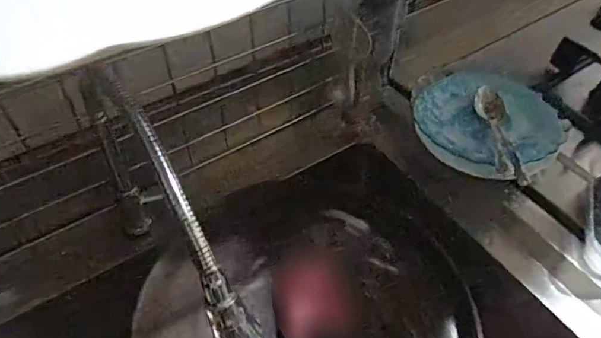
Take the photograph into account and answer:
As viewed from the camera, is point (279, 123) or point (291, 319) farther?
point (279, 123)

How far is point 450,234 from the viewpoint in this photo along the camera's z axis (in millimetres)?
631

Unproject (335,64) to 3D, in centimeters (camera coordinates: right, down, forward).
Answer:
(4.8, -14.2, 64.0)

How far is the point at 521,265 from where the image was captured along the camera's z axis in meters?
0.589

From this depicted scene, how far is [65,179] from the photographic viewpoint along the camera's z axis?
606 mm

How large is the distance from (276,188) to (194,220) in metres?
0.343

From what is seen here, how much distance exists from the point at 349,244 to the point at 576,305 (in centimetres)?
28.3

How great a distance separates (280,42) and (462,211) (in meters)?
0.329

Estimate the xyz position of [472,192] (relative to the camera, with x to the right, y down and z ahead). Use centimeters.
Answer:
(23.4, 3.2, 63.7)

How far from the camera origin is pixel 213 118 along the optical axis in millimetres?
618

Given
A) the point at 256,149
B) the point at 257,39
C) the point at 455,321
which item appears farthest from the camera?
the point at 256,149

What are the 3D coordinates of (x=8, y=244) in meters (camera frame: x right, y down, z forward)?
(-0.358, 0.093, 0.583)

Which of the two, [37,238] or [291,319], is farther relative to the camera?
[37,238]

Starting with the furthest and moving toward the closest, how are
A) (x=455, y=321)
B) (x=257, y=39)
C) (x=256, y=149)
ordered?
(x=256, y=149)
(x=257, y=39)
(x=455, y=321)

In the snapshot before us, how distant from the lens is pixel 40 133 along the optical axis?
0.484 meters

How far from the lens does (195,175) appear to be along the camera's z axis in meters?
0.622

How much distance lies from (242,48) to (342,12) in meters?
0.136

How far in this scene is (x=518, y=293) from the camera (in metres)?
0.576

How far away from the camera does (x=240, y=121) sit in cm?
63.4

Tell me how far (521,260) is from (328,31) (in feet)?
1.256

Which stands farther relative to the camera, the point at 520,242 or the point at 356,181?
the point at 356,181

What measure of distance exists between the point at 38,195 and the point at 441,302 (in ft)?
1.624

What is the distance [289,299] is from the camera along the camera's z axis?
513 mm
